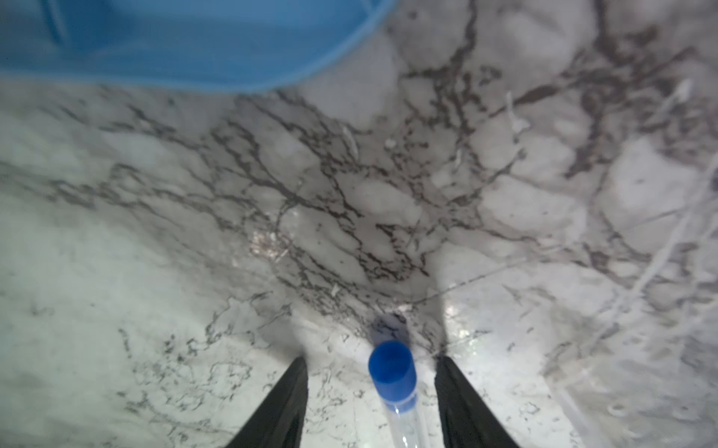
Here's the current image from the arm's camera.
<question>What's the depth to the blue cap at pixel (392, 370) in inches?</question>
<answer>Depth: 3.2 inches.</answer>
<question>Camera-to-point at (97, 352) range in inches?</question>
<answer>About 3.7 inches.</answer>
<question>I'd like the distance from the camera to the point at (329, 279). Report lengths in inches.</question>
<answer>About 3.2 inches from the camera.</answer>
<question>Is the point at (466, 386) less than 1 inch out from the lens? (Y/N)</question>
<answer>N</answer>
<question>If you stretched a string from the blue cap at pixel (392, 370) straight to the point at (329, 279), how long would it be in inches?</question>
<answer>I'd say 1.4 inches.</answer>
